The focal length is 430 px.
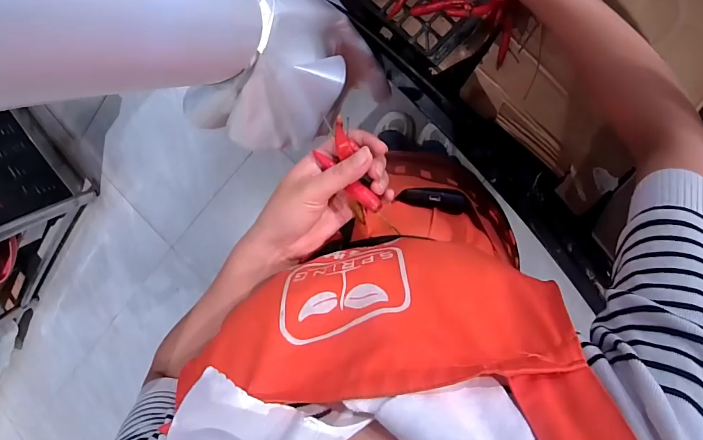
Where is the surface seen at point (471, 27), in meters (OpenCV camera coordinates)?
(0.142, -0.214, 0.437)

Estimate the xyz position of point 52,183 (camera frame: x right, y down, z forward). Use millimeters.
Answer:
(-1189, -143, 1403)

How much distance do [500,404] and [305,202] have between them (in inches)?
8.07

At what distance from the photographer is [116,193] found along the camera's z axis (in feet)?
5.073

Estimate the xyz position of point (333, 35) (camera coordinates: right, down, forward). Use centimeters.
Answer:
(-1.5, -18.7, 40.7)

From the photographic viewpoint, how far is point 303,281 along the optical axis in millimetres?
300

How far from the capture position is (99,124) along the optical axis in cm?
147.8

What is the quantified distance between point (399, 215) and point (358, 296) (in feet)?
0.606

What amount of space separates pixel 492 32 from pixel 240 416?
45.3cm

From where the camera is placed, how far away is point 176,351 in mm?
371

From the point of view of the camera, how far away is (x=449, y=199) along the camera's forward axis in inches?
17.65

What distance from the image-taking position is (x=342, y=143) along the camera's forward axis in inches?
13.24

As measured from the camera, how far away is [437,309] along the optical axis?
24.4 cm

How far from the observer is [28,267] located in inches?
68.45

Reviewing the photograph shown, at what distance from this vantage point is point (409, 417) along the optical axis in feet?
0.595
